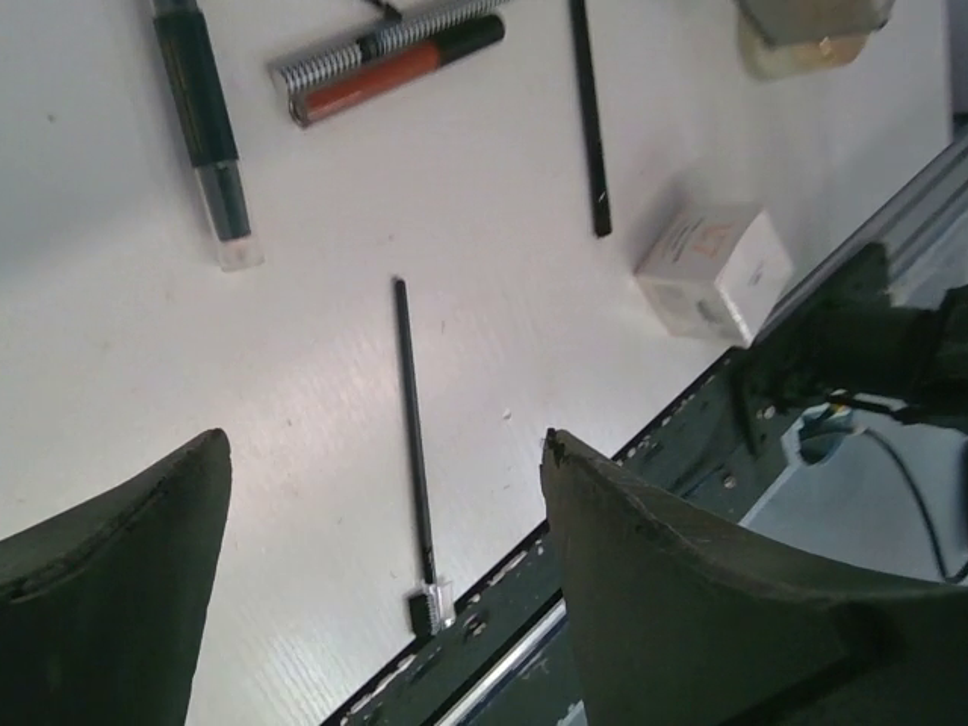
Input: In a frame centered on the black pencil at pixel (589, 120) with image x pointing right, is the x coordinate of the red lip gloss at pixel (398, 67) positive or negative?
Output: negative
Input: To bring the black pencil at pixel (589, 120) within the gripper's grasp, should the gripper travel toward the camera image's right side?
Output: yes
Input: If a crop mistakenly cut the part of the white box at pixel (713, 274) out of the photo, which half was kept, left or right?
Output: left
